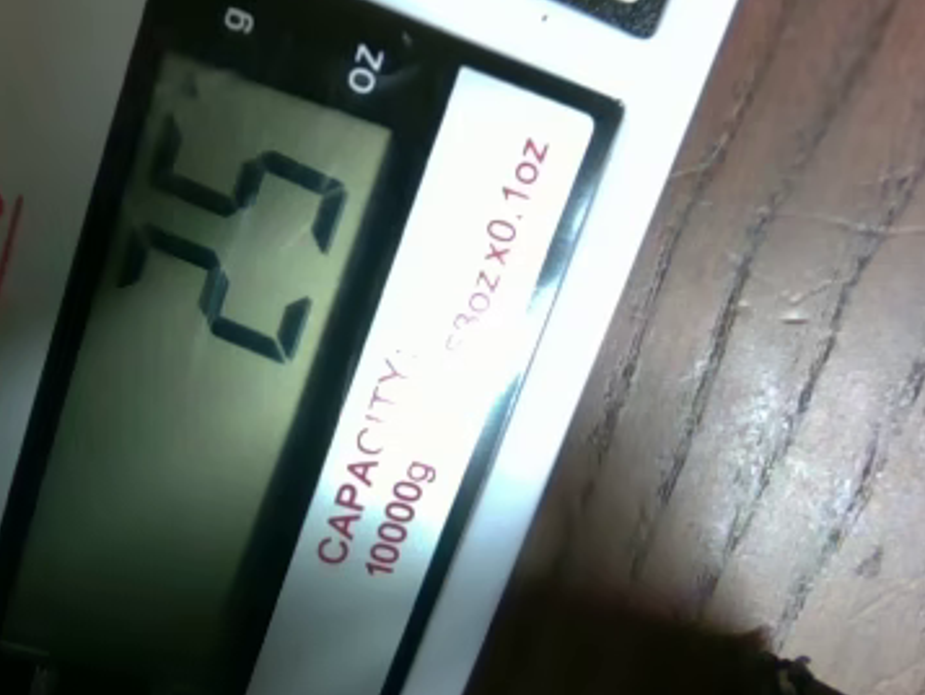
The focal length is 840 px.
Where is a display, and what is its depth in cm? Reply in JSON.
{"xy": [255, 164], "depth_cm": 7.0}
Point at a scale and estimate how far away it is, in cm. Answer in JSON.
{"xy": [71, 276], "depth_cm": 7.0}
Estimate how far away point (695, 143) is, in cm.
8.5
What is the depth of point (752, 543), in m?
0.092
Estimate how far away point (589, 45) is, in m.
0.070
